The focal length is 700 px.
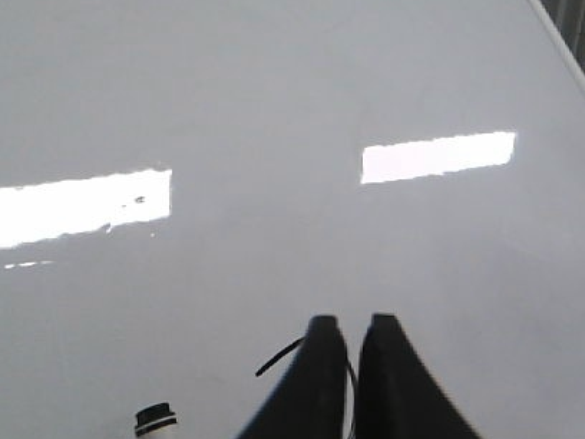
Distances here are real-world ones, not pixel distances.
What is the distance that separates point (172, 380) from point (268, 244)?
0.09 metres

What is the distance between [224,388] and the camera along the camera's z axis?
325 mm

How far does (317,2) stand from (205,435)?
29.2 cm

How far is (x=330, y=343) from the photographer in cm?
10.1

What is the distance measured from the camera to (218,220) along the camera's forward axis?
1.177 ft

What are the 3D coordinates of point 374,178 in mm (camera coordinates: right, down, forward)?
(51, -25, 432)

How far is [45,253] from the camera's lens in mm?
308

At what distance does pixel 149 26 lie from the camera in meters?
0.39

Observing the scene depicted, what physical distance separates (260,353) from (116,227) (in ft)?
0.29

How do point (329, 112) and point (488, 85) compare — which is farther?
point (488, 85)

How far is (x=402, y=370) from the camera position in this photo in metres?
0.09

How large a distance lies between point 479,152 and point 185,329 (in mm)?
273

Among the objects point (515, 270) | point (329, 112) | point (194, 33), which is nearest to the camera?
point (194, 33)

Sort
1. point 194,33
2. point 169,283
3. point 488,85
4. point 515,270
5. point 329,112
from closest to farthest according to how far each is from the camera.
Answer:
1. point 169,283
2. point 194,33
3. point 329,112
4. point 515,270
5. point 488,85

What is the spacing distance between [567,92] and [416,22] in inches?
7.05

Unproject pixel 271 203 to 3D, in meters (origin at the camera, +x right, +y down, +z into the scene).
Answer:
(-0.011, -0.009, 0.380)

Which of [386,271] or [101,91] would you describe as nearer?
[101,91]

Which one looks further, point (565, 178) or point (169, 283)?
point (565, 178)

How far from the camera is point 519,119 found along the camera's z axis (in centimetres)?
55.2

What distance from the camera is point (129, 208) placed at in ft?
1.10

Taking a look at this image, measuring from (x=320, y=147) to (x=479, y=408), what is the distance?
17.4cm

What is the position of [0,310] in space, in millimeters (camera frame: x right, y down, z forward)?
(-112, 34, 290)

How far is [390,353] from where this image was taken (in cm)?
9.9
